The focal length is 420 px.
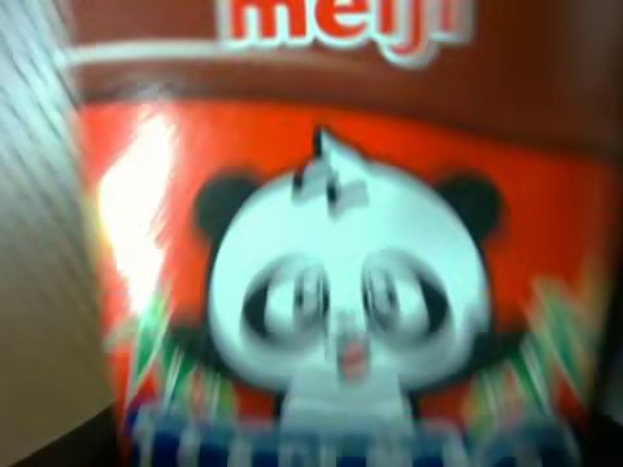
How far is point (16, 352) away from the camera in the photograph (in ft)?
0.403

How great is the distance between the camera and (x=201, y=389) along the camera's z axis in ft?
0.202

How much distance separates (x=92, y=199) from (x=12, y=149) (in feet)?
0.064

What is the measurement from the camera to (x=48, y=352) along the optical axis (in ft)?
0.398

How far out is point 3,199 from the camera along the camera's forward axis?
4.05 inches

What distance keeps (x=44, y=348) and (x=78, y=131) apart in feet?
0.213

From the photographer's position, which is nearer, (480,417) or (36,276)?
(480,417)

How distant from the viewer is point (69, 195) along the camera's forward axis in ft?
0.328

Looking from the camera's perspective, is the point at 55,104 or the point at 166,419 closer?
the point at 166,419

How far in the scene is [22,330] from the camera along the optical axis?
119 millimetres

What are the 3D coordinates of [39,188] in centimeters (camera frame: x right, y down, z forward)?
(-6.2, -1.0, 10.0)

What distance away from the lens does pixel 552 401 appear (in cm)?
5.8

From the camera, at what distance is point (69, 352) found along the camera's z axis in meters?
0.121

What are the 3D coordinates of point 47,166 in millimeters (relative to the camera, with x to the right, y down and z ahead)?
(-59, -15, 98)

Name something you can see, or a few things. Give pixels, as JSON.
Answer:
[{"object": "red Meiji panda packet", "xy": [345, 274]}]

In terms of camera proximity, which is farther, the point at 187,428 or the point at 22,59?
the point at 22,59

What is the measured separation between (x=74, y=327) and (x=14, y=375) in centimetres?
2.9

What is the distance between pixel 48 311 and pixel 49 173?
4.0 centimetres
